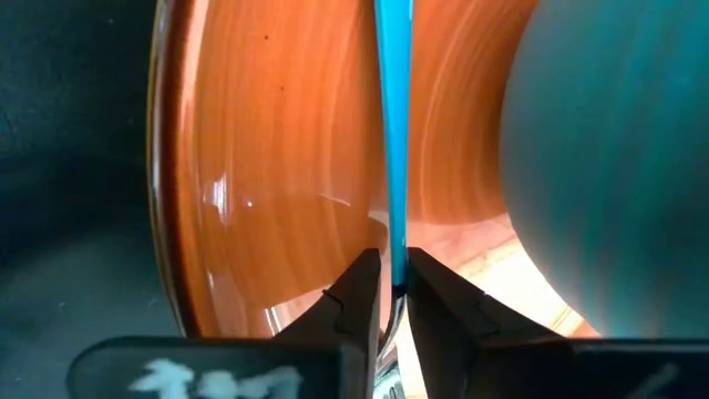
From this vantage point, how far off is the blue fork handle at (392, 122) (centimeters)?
9 centimetres
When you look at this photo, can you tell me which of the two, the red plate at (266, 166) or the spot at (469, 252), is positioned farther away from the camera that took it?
the spot at (469, 252)
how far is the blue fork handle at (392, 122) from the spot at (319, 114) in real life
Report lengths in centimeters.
2 centimetres
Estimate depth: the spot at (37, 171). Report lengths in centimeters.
7 centimetres
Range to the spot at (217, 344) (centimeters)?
3 centimetres
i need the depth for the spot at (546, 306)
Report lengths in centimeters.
18 centimetres
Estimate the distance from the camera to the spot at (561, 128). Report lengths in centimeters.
8 centimetres
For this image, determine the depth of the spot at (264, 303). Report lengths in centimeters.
9 centimetres
